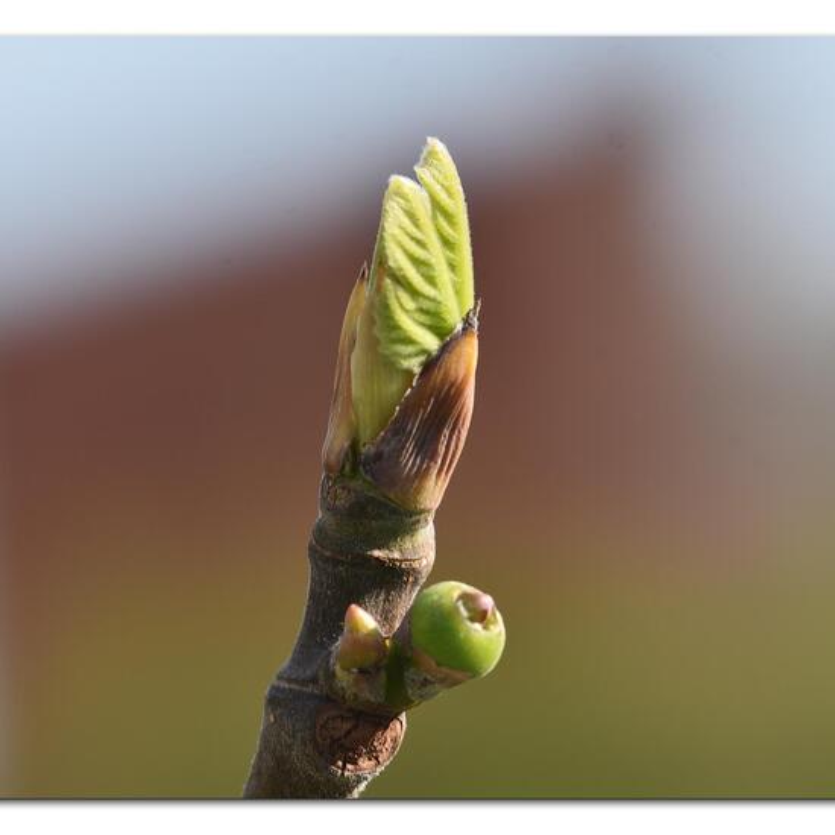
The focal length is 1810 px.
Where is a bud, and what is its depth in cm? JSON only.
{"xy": [403, 305], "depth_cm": 16.3}
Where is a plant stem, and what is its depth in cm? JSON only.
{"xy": [299, 691], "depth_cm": 17.3}
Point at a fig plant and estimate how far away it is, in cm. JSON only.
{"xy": [386, 507], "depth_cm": 17.1}
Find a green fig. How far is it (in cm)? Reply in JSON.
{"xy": [456, 629], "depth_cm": 16.6}
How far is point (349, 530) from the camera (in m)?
0.172
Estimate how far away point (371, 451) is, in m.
0.166
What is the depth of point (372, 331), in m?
0.165
